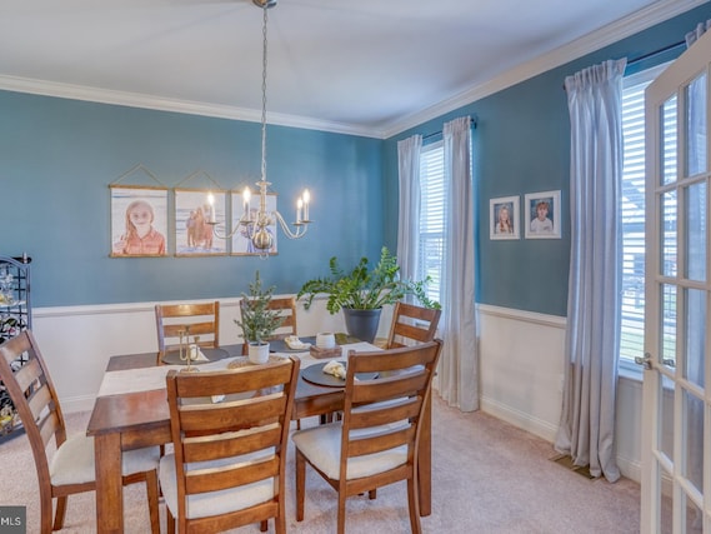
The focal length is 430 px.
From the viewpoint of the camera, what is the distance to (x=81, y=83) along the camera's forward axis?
3333 millimetres

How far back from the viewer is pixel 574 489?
8.10ft

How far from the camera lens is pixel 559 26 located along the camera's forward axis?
2654 millimetres

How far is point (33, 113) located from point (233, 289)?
2143mm

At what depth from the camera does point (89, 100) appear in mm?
3474

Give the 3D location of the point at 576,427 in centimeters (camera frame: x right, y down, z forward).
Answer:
(140, 101, 277)

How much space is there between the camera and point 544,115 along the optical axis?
3.08m

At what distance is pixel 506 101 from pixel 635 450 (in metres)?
2.53

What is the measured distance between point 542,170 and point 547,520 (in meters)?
2.19

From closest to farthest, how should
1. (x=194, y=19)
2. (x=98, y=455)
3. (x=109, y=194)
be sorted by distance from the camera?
(x=98, y=455), (x=194, y=19), (x=109, y=194)

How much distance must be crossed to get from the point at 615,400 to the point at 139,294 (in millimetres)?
3663

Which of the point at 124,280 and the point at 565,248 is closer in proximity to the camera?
the point at 565,248

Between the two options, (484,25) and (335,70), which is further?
(335,70)

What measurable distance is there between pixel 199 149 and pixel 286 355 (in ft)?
7.92

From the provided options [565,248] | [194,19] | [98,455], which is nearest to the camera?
[98,455]

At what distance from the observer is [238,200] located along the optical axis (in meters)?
4.05

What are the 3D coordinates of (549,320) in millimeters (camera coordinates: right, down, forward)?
(1355, 377, 3051)

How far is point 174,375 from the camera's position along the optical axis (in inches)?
53.0

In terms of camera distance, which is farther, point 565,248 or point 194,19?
point 565,248

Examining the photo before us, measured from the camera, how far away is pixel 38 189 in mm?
3338

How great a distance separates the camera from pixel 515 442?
3062 millimetres

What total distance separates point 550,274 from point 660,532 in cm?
164

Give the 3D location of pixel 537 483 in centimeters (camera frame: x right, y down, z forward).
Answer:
(106, 126, 253)
